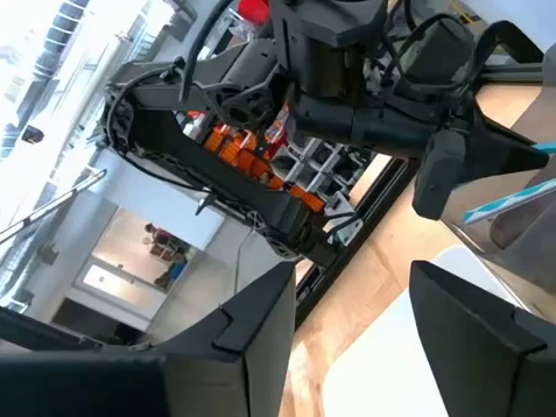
depth of the spot at pixel (x=373, y=362)
Roughly is fine. Tell me briefly.
Answer:
354 millimeters, roughly.
Range to the spot at pixel (x=416, y=386)? Roughly is fine. Tell me briefly.
Answer:
Maybe 355 millimeters.
How much further away from here is the spot at pixel (x=339, y=68) than the spot at pixel (x=230, y=355)? Roughly is fine. Tell me briefly.
Answer:
I'd say 202 millimeters.
Using depth, how far is the spot at pixel (x=140, y=42) from the spot at pixel (x=373, y=362)? Roughly is fine. Tell me briefly.
Answer:
Roughly 4765 millimeters.
From where the camera is, is the spot at pixel (x=509, y=75) the more distant one compared to the spot at pixel (x=472, y=351)? Answer yes or no.
Answer:
Yes
what is distance of the spot at pixel (x=140, y=42) to the camera
Roughly is fine. Tell me briefly.
Answer:
Approximately 4362 millimeters.
What's the length of the vector from the spot at pixel (x=416, y=386) to the spot at pixel (x=509, y=75)? Roughly is fine. Tell me briefly.
Answer:
Best guess: 407 millimeters.
